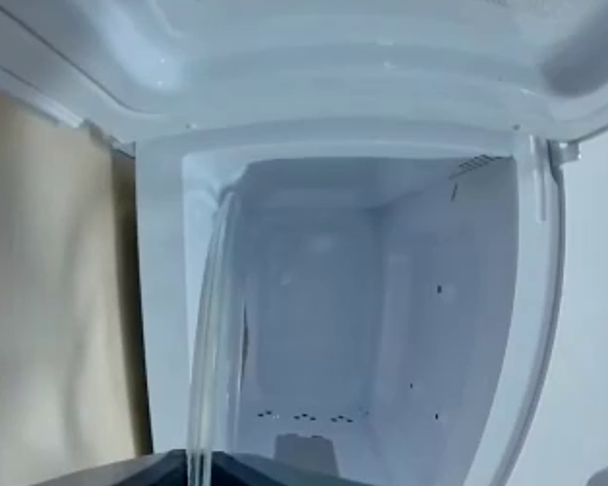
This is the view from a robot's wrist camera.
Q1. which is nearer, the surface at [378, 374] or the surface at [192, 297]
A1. surface at [192, 297]

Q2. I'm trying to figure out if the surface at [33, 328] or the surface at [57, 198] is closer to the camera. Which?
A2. surface at [33, 328]

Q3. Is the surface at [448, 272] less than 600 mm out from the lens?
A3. yes

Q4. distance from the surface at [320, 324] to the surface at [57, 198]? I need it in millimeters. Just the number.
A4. 359

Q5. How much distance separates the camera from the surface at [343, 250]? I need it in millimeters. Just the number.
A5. 407

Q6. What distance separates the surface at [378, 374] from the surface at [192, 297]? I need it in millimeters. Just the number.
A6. 325

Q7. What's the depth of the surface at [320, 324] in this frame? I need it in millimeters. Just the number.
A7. 407

